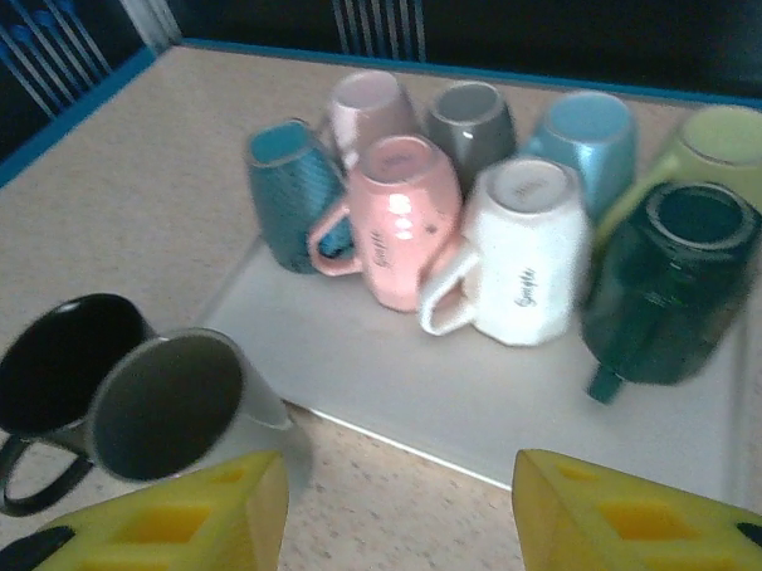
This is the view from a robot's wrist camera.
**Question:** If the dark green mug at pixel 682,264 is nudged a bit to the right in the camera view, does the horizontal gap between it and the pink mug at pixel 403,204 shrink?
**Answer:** no

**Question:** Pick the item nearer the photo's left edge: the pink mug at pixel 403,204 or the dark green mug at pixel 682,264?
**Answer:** the pink mug

